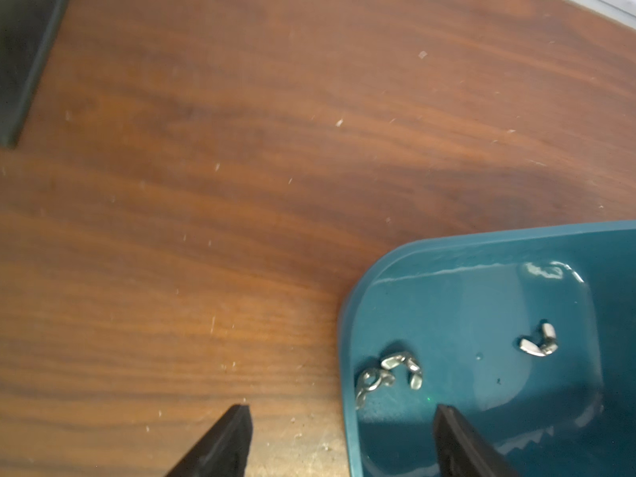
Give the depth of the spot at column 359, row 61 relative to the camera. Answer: about 21.8cm
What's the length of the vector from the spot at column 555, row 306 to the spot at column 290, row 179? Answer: about 23.9cm
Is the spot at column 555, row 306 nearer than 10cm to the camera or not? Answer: no
